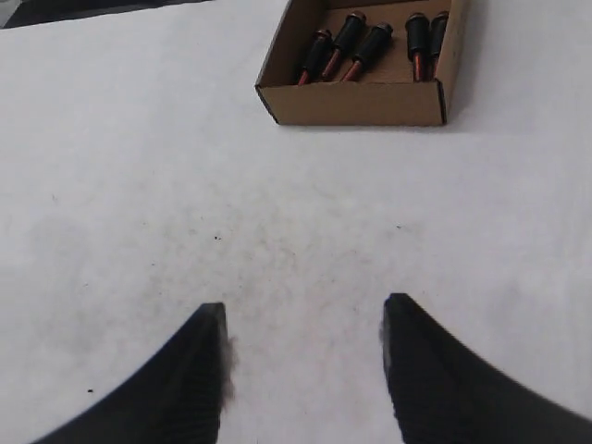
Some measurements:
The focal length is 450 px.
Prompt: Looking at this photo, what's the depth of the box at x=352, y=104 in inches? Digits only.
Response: 14.0

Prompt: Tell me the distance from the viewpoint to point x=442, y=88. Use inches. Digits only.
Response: 12.6

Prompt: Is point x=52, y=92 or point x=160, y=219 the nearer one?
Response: point x=160, y=219

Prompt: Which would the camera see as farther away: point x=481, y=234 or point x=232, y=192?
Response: point x=232, y=192

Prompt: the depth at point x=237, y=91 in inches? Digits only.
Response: 17.8

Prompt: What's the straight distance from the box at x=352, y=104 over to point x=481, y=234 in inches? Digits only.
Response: 5.4

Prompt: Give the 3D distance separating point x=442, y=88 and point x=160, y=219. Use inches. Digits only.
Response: 10.0

